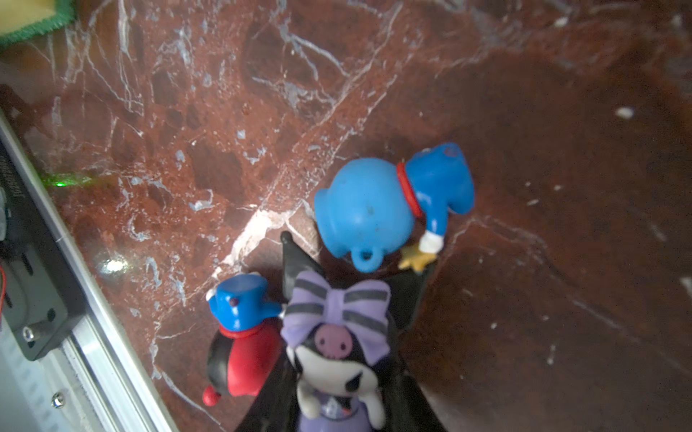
1. Estimate the camera's range to the purple-bowed black-and-white plastic figurine @ x=332, y=359.
(1) 5.3 inches (2) 10.3 inches (3) 2.8 inches (4) 19.9 inches
3
2. What is the depth value of the spot at x=307, y=130?
(1) 2.8 inches (2) 4.0 inches
2
3. What's the distance to the spot at x=346, y=291 from the camera position?
(1) 5.8 inches (2) 4.1 inches (3) 2.8 inches (4) 8.3 inches
3
4. Based on this photo, what's the distance between the spot at x=495, y=298 and the purple-bowed black-and-white plastic figurine @ x=332, y=359?
(1) 2.3 inches (2) 1.3 inches
1
5. How far does the camera sit from the spot at x=75, y=365?
(1) 14.4 inches (2) 31.2 inches (3) 3.1 inches (4) 6.6 inches
4
6. From the camera, how far is the spot at x=298, y=42?
(1) 5.7 inches (2) 8.5 inches (3) 12.6 inches (4) 3.9 inches
4
7. Guess how far the spot at x=386, y=339 is from the lens.
(1) 2.7 inches (2) 0.5 inches (3) 0.9 inches (4) 1.6 inches
1
